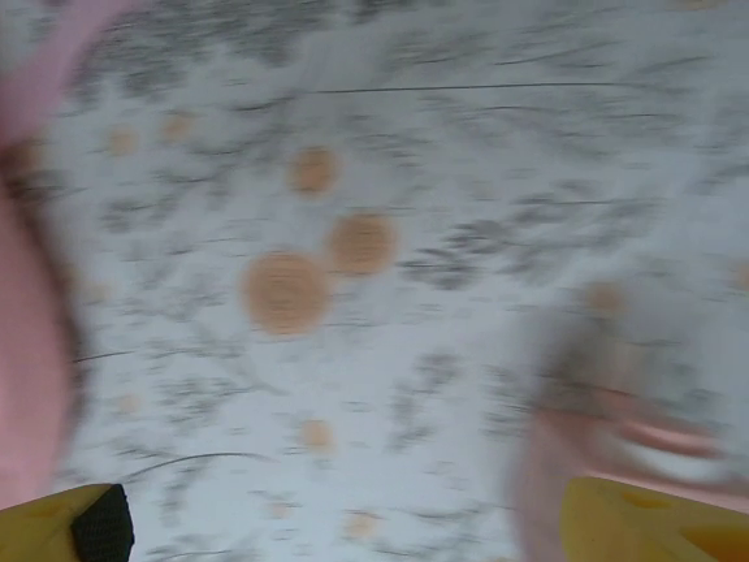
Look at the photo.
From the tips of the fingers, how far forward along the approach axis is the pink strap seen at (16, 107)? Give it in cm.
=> 19.1 centimetres
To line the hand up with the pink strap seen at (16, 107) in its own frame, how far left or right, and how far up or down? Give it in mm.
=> 154 millimetres left; 59 millimetres up
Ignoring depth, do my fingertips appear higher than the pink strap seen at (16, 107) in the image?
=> no
